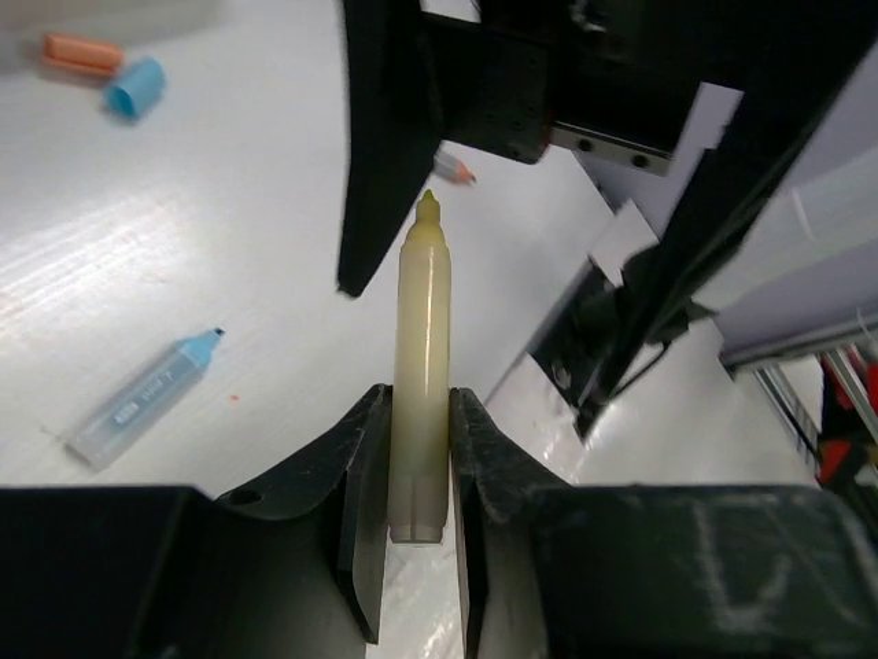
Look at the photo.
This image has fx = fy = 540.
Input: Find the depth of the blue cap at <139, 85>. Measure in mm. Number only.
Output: 340
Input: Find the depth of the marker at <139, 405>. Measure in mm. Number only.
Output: 292
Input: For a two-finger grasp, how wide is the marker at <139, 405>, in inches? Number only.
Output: 1
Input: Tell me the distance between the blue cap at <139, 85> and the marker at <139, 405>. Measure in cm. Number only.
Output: 21
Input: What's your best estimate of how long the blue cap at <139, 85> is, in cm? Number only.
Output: 4
